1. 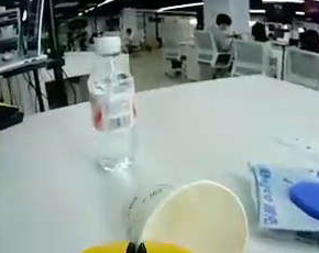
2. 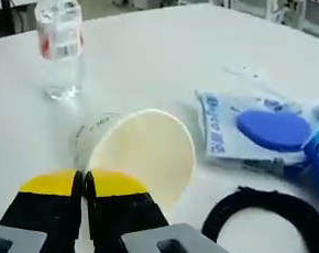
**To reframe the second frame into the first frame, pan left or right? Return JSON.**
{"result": "left"}

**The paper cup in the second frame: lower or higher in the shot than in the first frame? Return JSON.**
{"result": "higher"}

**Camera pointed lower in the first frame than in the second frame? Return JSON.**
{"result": "no"}

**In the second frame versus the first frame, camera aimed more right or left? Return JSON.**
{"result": "right"}

